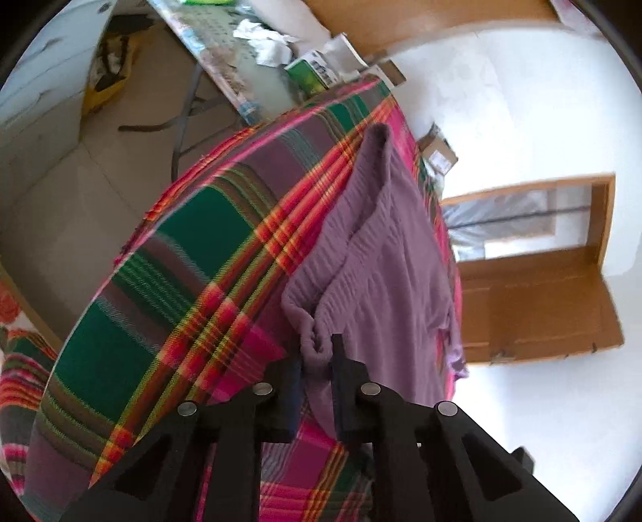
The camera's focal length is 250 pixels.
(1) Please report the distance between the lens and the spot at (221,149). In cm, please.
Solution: 21.5 centimetres.
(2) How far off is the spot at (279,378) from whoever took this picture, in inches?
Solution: 3.4 inches.
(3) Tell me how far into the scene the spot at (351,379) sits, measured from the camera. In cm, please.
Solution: 8.8 centimetres.
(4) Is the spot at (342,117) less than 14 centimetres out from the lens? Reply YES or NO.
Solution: NO.
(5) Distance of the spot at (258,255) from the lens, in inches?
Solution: 4.9 inches.
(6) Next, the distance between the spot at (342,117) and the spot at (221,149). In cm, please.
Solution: 12.8 centimetres.
